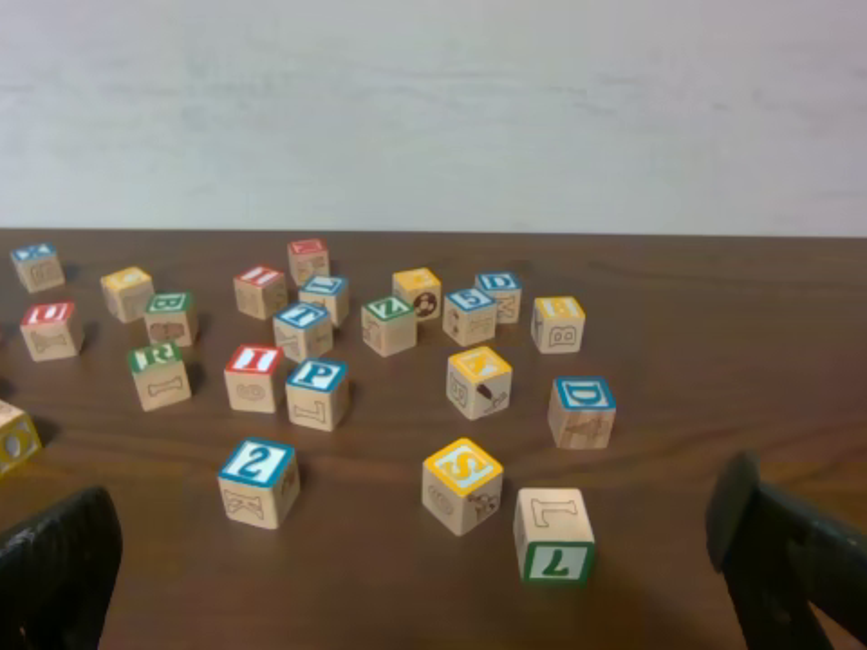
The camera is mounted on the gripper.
**How wide is the yellow-faced cube @ (459,470), for grasping purposes in inches? Number only.**
1.6

**How much distance separates the camera from the yellow-faced cube @ (459,470) in inches? Number only.**
11.1

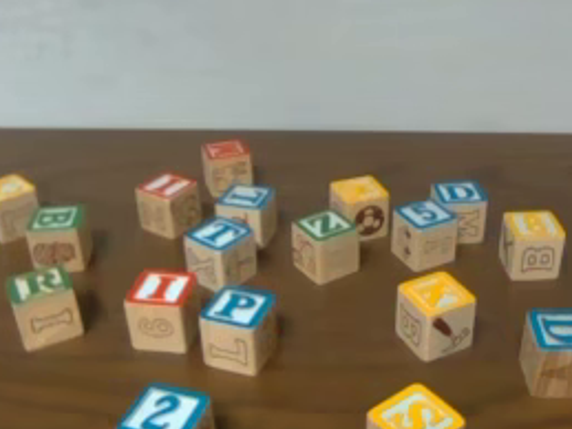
**How wide is the green-faced cube @ (323,233), for grasping purposes in inches? Number only.**
1.5

**How much distance separates the camera from the yellow-faced cube @ (411,423) in inches? Number only.**
11.1

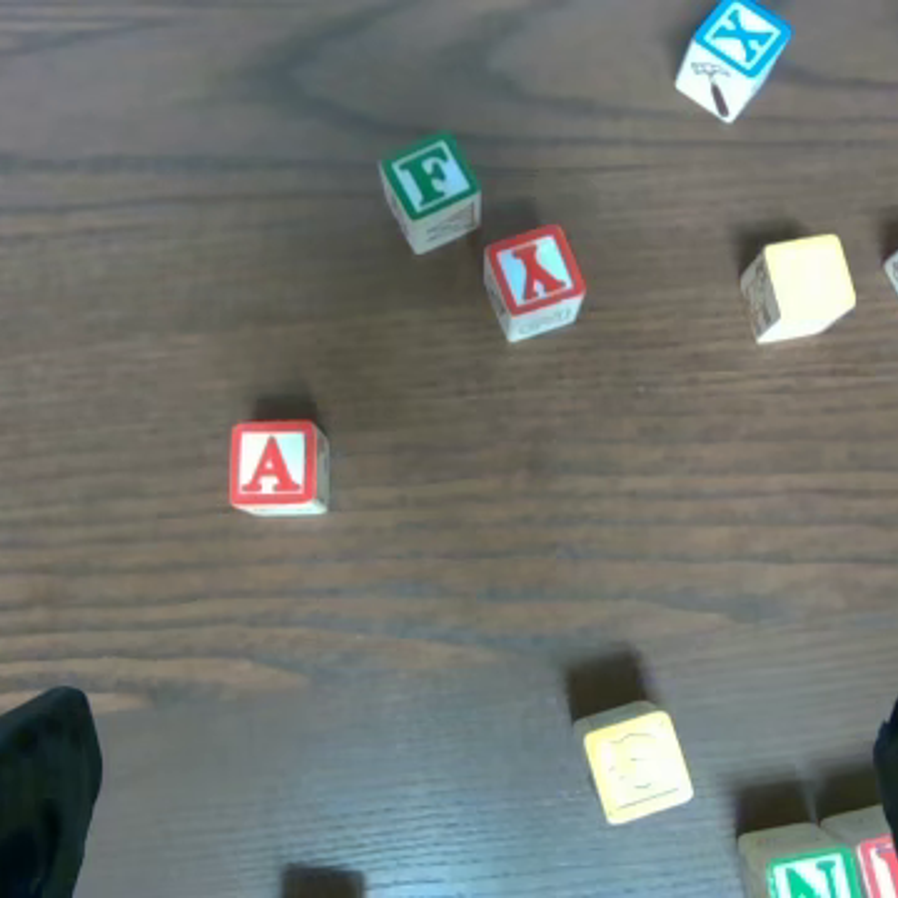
**How wide is the red-lettered cube @ (280,475), for grasping purposes in inches? Number only.**
1.3

**How much distance separates the camera from the green-faced cube @ (430,178) in inches? Number only.**
12.1

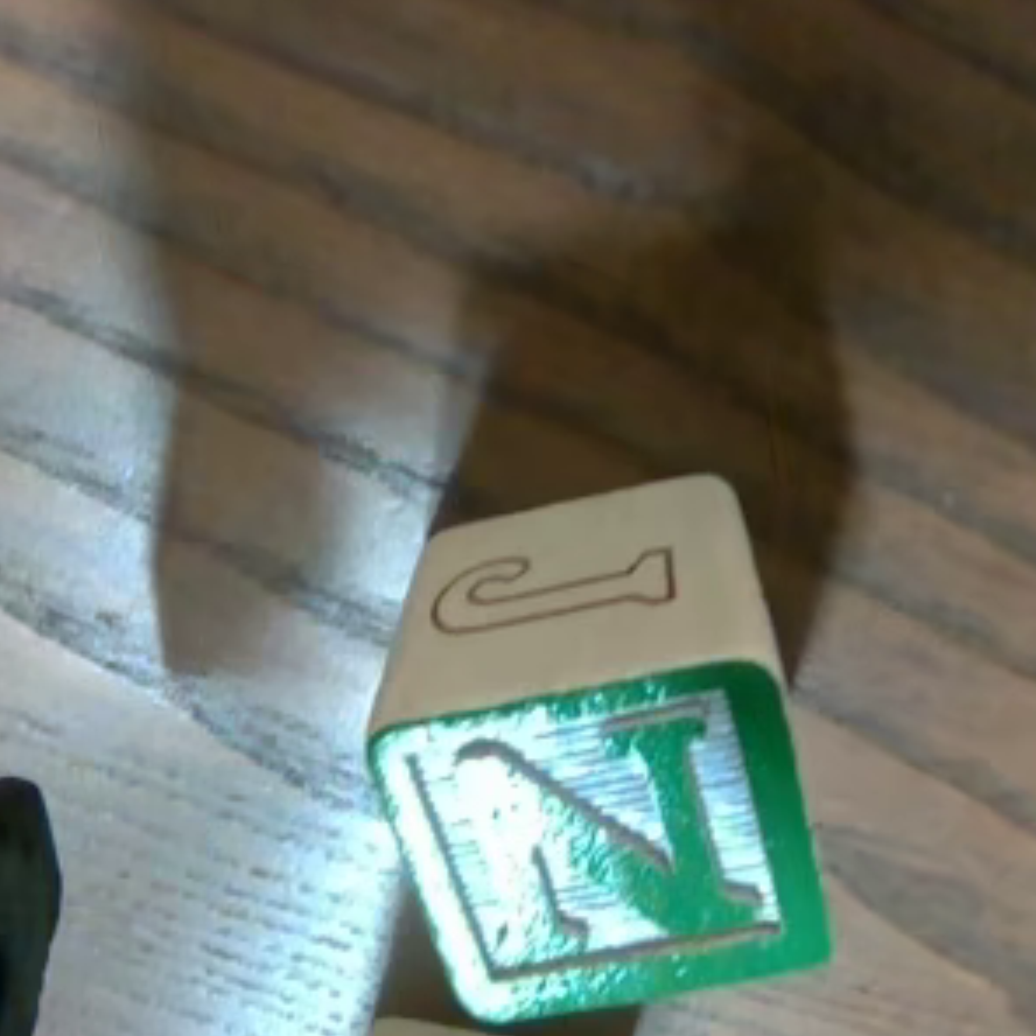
**How much distance separates the camera from the green-faced cube @ (586,771) in inches? Number only.**
3.1

